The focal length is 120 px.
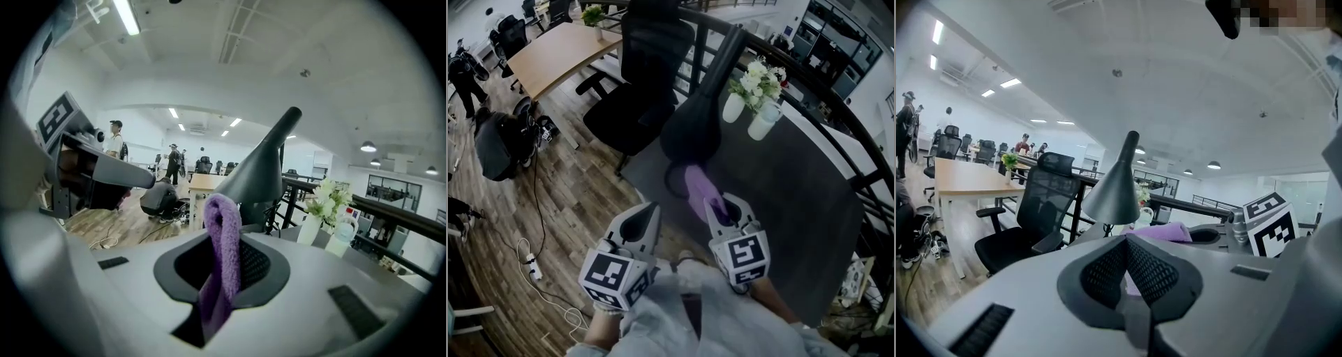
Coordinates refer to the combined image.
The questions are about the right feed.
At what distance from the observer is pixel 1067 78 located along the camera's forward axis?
1.829 meters

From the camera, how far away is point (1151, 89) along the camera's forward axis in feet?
7.909

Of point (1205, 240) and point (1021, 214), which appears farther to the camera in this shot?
point (1021, 214)

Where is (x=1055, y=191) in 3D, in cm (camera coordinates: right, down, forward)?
(-49.4, 10.3, 87.4)

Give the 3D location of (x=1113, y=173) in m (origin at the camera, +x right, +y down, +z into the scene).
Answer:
(-0.012, -0.012, 0.284)

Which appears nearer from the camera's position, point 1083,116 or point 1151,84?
point 1151,84

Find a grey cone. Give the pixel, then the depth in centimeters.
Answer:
[1113, 189], 25.7 centimeters

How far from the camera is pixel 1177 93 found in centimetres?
229.2

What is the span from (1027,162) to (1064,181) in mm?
757

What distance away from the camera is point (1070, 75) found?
71.17 inches

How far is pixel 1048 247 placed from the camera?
20.13 inches

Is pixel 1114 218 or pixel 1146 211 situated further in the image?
pixel 1146 211

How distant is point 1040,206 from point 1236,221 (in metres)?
1.083

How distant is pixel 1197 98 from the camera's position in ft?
7.239

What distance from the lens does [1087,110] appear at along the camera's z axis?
296.0cm

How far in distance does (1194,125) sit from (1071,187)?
3.935 m

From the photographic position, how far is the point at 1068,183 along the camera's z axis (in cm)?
88.2

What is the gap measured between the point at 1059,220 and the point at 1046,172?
399 millimetres
